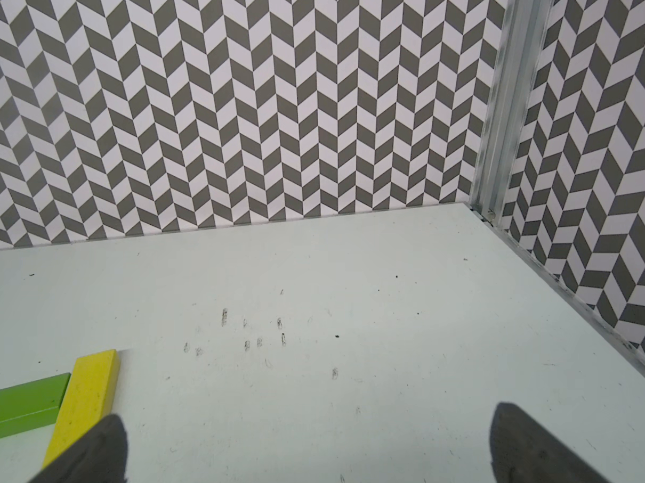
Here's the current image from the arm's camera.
The yellow block located at 87,402: nearer than 50 centimeters to the end effector's fingertips?
A: No
B: Yes
B
